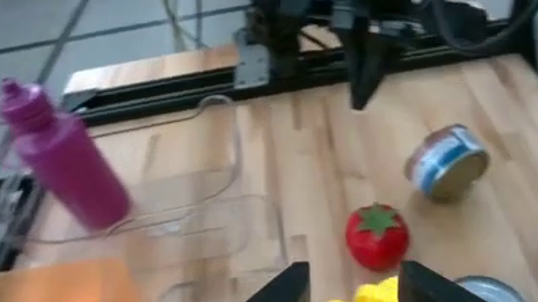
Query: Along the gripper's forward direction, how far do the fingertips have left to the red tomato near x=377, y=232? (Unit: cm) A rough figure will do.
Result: 29
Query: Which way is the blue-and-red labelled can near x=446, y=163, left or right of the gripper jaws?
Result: right
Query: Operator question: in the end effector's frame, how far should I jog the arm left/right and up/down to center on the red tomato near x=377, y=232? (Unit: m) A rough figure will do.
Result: right by 0.05; down by 0.12
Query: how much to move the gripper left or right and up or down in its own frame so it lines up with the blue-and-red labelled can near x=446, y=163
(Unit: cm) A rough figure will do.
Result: right by 12; down by 6
